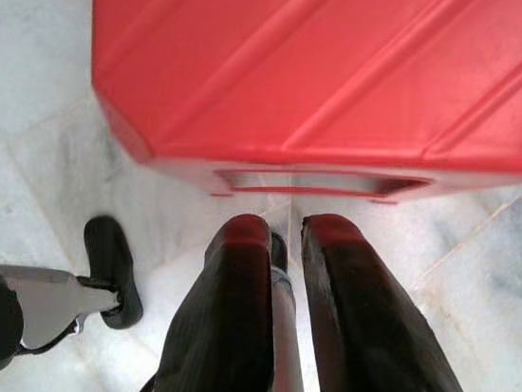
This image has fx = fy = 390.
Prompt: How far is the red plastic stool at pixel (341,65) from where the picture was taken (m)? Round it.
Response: 0.19 m

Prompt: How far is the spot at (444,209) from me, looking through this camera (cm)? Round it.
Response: 60 cm

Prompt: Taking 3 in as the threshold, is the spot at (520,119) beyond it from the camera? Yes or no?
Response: yes

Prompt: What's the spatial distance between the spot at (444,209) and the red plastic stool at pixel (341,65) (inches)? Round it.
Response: 19 in

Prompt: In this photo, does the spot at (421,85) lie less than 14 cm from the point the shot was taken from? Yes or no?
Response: no

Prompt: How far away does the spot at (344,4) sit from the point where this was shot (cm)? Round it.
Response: 19 cm

